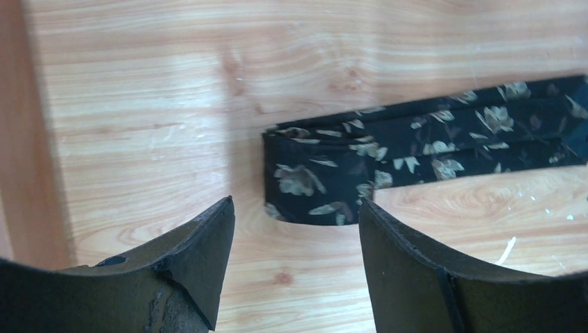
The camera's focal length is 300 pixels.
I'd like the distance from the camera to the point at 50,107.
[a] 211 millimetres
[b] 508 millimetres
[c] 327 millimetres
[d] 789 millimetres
a
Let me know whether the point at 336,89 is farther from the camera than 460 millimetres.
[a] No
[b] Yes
a
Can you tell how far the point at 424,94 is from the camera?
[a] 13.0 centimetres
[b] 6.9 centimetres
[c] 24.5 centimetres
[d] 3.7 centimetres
c
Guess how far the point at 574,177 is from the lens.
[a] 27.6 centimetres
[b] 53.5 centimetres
a
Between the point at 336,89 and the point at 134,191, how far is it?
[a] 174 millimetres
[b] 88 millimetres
a
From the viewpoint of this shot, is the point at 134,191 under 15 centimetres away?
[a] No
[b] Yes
a
